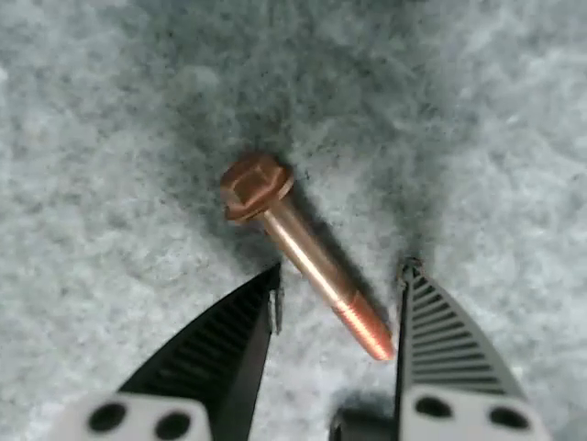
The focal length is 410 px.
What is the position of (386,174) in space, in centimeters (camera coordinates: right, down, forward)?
(2.6, -1.3, 11.3)

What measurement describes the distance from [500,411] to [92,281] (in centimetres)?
11.0

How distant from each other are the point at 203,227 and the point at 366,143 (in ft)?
0.167

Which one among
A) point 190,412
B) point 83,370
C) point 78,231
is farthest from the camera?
point 83,370

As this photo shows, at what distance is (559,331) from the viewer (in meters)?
0.136

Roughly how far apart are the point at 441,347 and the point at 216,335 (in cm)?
5.3

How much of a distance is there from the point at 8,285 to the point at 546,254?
0.528 ft

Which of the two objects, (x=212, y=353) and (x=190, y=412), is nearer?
(x=190, y=412)

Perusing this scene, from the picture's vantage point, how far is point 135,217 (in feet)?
0.378

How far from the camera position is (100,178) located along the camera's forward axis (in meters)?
0.110

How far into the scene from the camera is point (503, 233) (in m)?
0.121

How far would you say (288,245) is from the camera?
0.113m

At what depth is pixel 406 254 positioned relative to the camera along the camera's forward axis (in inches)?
4.83

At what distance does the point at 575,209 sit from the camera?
11.9 cm

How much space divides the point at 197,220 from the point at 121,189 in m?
0.022

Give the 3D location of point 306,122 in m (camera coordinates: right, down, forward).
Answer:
(0.004, -0.026, 0.106)

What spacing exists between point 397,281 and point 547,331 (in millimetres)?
56

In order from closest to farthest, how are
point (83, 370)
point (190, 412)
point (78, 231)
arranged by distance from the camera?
point (190, 412) < point (78, 231) < point (83, 370)

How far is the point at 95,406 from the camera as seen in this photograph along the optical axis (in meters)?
0.074

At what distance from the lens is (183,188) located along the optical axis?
0.369ft

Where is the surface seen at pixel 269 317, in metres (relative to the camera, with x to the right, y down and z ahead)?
(-0.007, 0.028, 0.120)

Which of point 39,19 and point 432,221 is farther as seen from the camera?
point 432,221

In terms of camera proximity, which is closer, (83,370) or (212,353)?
(212,353)
